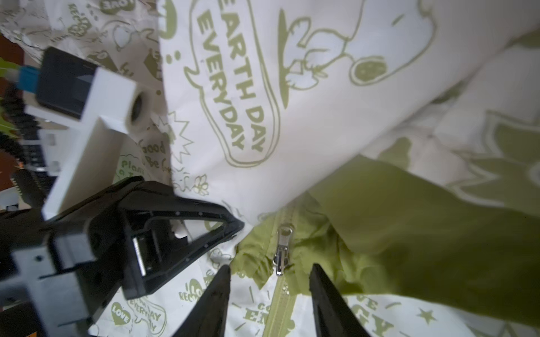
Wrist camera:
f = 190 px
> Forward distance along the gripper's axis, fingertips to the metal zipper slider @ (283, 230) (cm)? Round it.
About 4 centimeters along the axis.
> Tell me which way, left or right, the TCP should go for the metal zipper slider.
From what I can see, right.
